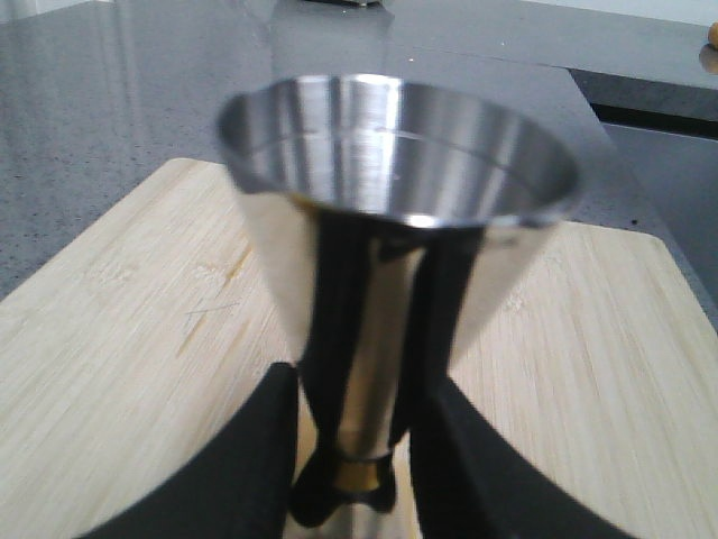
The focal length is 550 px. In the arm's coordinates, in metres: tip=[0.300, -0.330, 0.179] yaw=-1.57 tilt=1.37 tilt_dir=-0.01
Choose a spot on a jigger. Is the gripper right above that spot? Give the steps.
Jigger: pixel (398, 191)
Going straight down, the gripper lands at: (357, 404)
Offset right in the picture ≈ 0.004 m
Offset up in the picture ≈ 0.009 m
Picture right, in the arm's axes = (cos(yaw), sin(yaw)) = (cos(-1.57), sin(-1.57)) = (0.001, -1.000)
Picture up, in the arm's axes = (-sin(yaw), cos(yaw)) = (1.000, 0.001)
Move = offset right * picture right + offset up * picture up = 0.004 * (0.001, -1.000) + 0.009 * (1.000, 0.001) = (0.009, -0.004) m
Goal = tip + move = (0.300, -0.330) + (0.009, -0.004) = (0.309, -0.334) m
Distance to move = sqrt(0.009^2 + (-0.004)^2) = 0.010 m
Lined up (within 0.02 m)? 0.010 < 0.02, so yes
